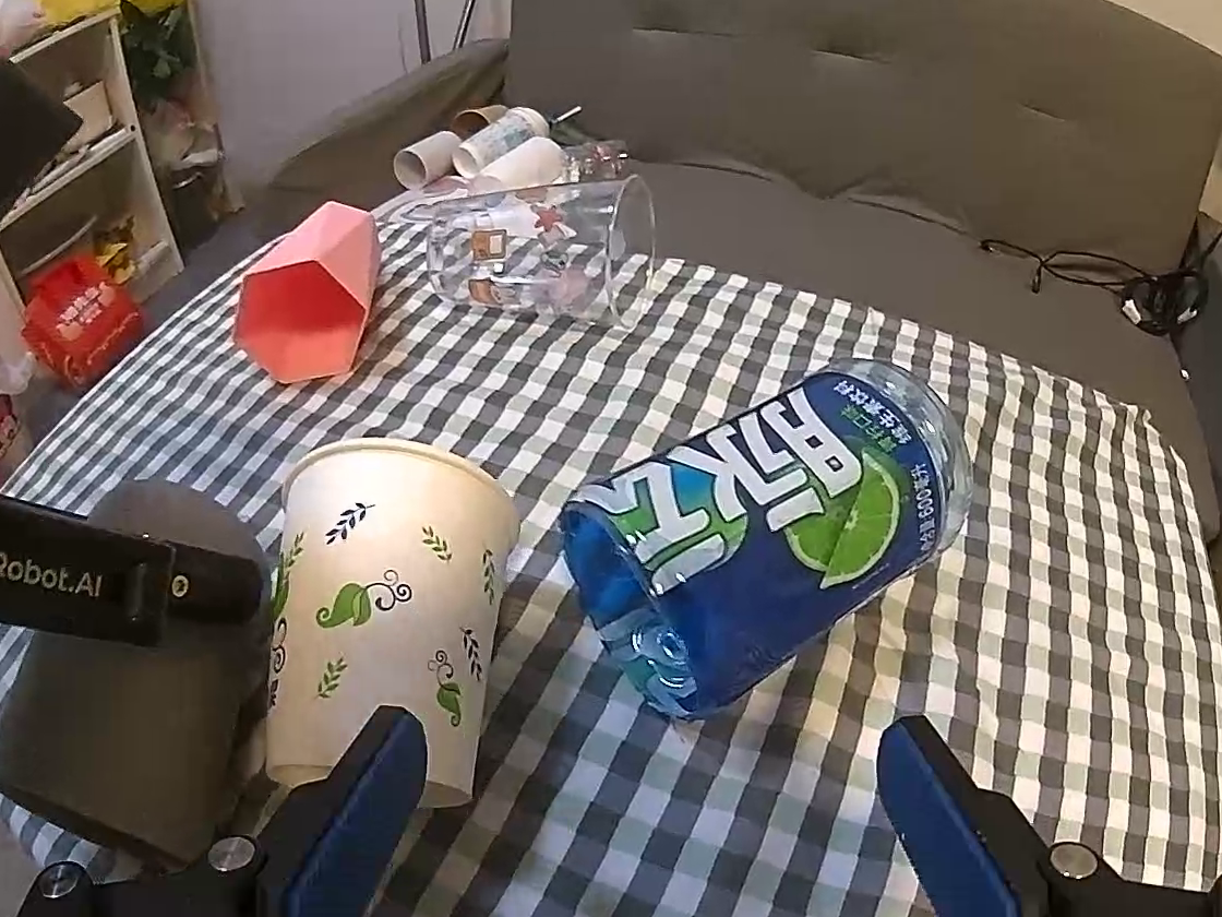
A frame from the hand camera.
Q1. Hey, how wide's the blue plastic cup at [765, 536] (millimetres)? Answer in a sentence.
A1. The width of the blue plastic cup at [765, 536] is 59 mm.

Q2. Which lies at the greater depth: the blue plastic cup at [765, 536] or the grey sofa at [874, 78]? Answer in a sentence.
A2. When the blue plastic cup at [765, 536] and the grey sofa at [874, 78] are compared by camera distance, the farther is the grey sofa.

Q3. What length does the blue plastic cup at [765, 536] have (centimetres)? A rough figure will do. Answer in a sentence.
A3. The true length of the blue plastic cup at [765, 536], not its pixel size, is 12 cm.

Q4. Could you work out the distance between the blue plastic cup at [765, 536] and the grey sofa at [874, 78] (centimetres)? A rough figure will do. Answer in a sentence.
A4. The straight-line distance between the blue plastic cup at [765, 536] and the grey sofa at [874, 78] is 95 cm.

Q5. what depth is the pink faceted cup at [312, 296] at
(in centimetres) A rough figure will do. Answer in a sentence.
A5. The pink faceted cup at [312, 296] is at a depth of 26 cm.

